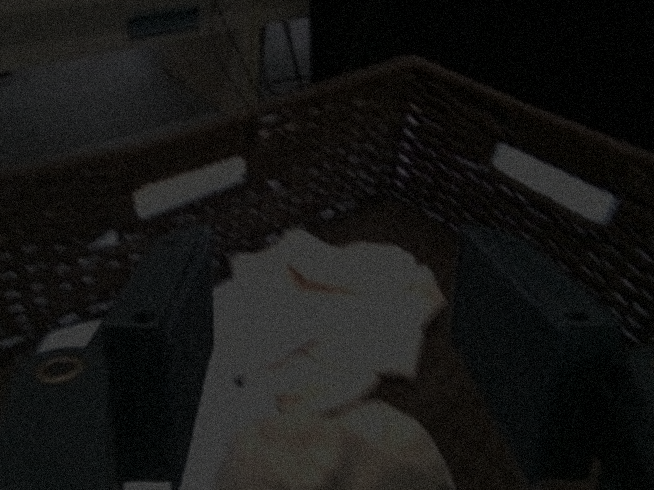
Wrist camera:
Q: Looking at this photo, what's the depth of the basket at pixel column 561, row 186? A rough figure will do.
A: Looks like 38 cm.
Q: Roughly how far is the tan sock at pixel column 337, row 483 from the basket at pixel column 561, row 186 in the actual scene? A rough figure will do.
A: I'd say 25 cm.
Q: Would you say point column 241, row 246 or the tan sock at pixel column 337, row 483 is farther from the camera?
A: It's point column 241, row 246.
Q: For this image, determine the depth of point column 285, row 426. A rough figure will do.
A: The camera is 24 cm from point column 285, row 426.
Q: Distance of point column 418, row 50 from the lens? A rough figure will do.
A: I'd say 166 cm.
